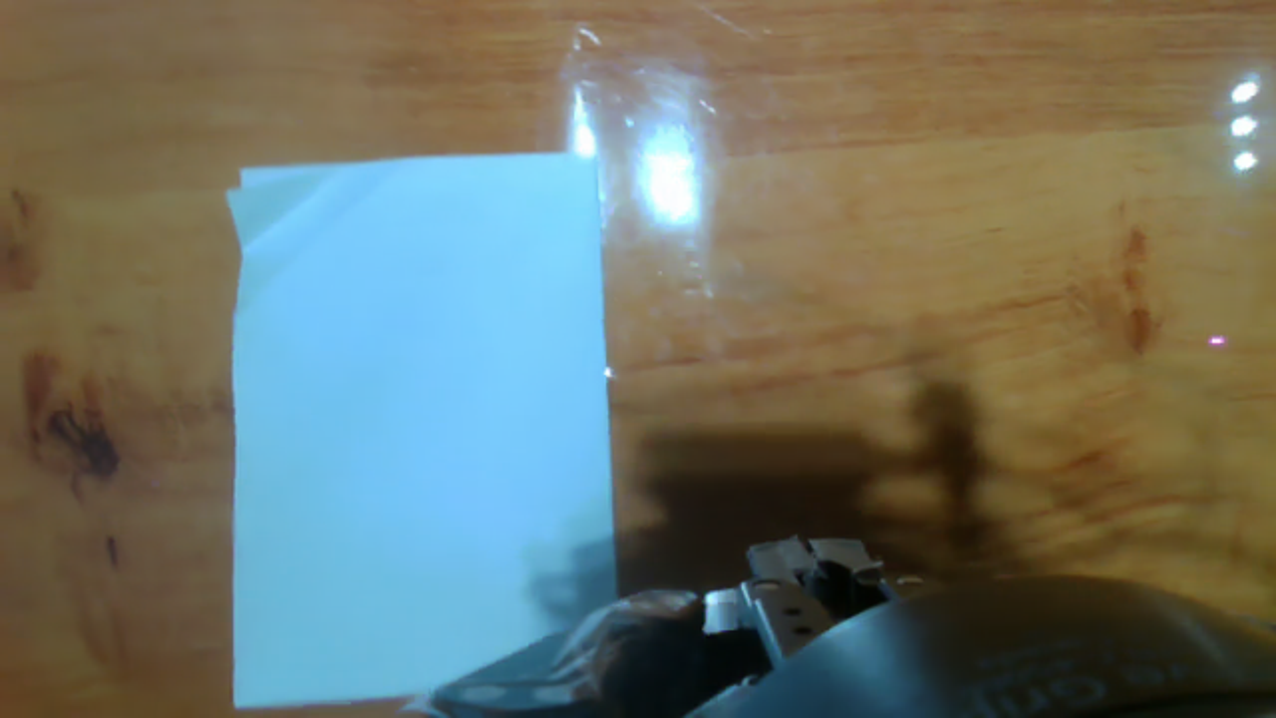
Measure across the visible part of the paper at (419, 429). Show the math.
Physical span ≈ 15.4 cm
Opposite edges: (238, 437), (607, 421)
Span in pixels = √((607 − 238)² + (437 − 421)²) = 369 px
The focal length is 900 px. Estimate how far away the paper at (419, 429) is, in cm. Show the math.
Distance from the camera = focal length × physical span ÷ span in pixels = 900 × 15.4 ÷ 369 = 37.6 cm
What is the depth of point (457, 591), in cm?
38.0
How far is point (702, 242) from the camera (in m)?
0.377
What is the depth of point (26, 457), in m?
0.382
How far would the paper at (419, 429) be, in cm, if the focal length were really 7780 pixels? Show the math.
Distance from the camera = focal length × physical span ÷ span in pixels = 7780 × 15.4 ÷ 369 = 324.7 cm
